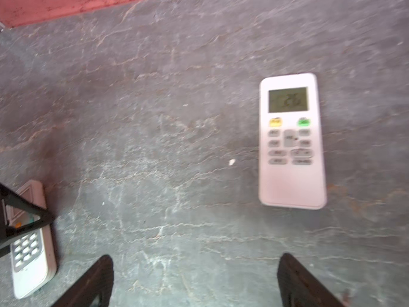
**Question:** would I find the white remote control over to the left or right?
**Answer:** Right.

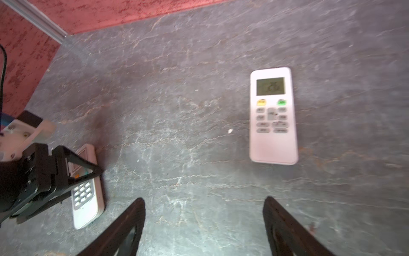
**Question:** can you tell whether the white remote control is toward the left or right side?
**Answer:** Right.

